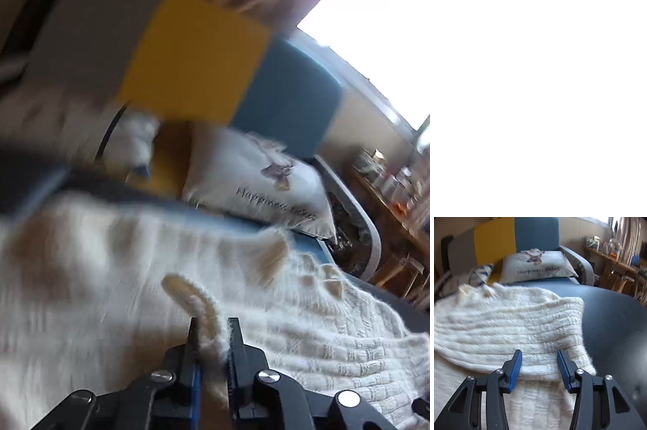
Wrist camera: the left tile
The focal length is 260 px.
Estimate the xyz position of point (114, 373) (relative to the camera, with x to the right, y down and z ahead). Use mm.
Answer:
(-54, 81, 111)

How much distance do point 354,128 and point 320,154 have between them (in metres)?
0.27

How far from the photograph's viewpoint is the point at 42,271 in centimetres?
13.2

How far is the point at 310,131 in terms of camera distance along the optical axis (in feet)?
3.01

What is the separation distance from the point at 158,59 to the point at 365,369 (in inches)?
35.03

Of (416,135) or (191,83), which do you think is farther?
(416,135)

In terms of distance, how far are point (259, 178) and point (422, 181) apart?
1226mm

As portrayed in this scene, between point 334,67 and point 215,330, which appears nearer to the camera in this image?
point 215,330

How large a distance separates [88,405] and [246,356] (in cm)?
5.8

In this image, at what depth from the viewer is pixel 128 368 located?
0.12 meters

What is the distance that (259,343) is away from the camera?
16.1 centimetres

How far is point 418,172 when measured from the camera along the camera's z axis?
123.6cm

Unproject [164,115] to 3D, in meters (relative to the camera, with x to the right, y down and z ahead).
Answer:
(-0.161, -0.328, 0.803)

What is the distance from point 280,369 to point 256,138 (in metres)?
0.76

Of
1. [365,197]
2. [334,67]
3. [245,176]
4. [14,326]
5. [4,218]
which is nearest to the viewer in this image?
[14,326]

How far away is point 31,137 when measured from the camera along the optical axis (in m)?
0.47

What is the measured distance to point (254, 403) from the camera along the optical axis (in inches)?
2.49

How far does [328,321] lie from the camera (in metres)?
0.23

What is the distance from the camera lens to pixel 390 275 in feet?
3.57

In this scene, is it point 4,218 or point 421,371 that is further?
point 421,371

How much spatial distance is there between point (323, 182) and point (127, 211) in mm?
856

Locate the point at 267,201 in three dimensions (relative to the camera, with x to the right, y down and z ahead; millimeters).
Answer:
(145, -40, 718)

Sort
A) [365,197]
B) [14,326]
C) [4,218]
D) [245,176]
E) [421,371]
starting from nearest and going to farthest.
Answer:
[14,326], [4,218], [421,371], [245,176], [365,197]
